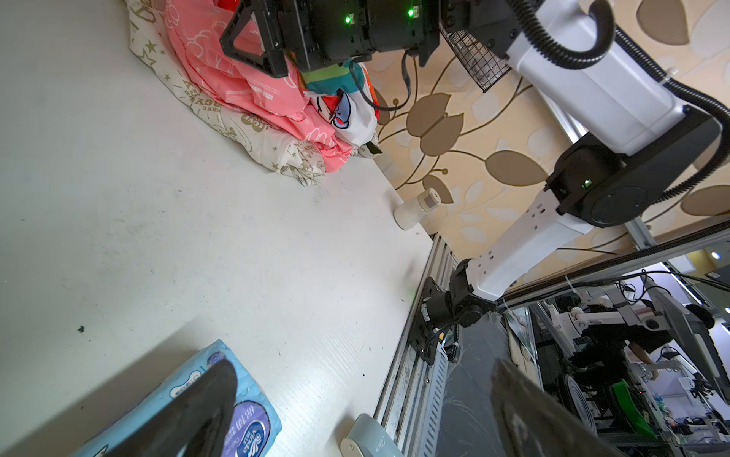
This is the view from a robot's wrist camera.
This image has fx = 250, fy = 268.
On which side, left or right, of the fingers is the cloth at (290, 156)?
left
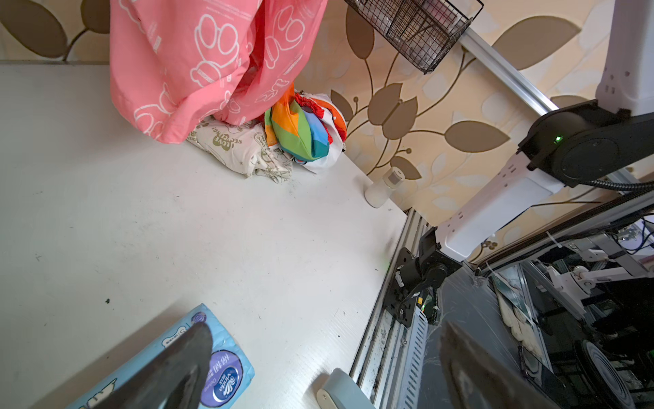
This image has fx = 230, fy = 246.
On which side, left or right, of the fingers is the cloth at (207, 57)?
left
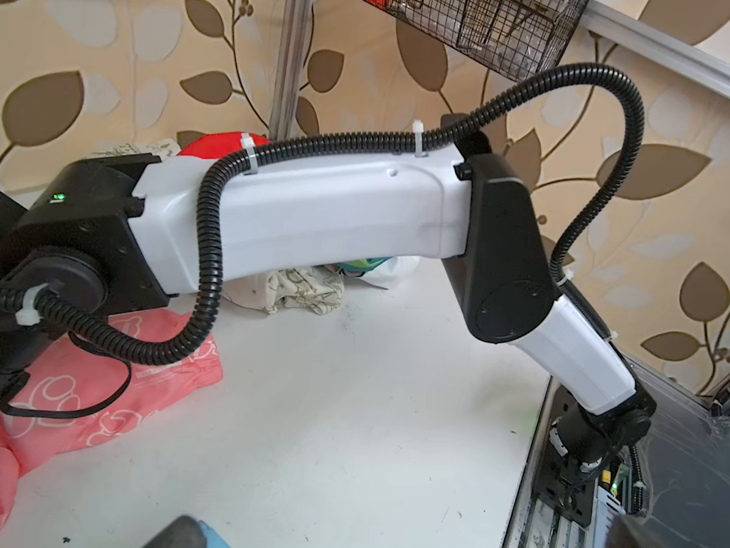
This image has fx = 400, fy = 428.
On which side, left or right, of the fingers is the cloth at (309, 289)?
left
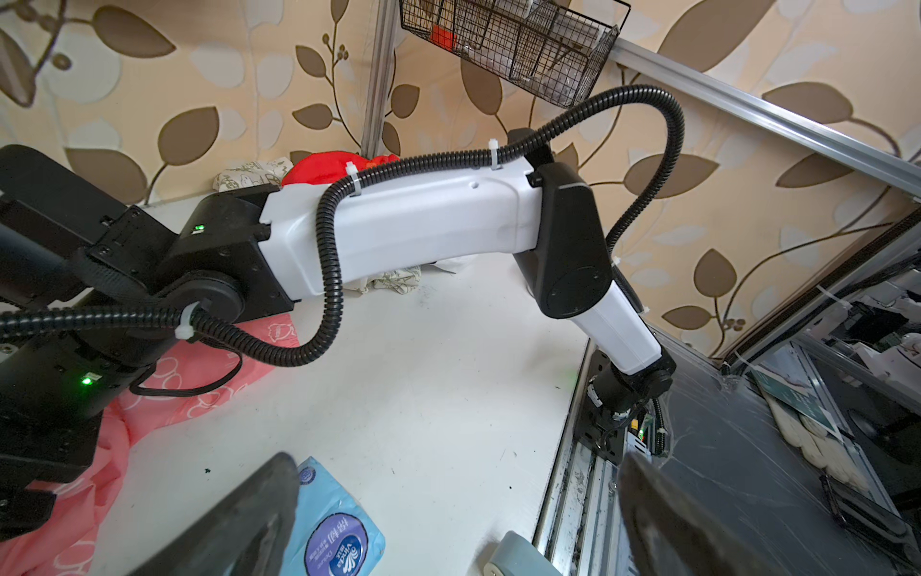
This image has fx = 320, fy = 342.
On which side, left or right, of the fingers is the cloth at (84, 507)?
left
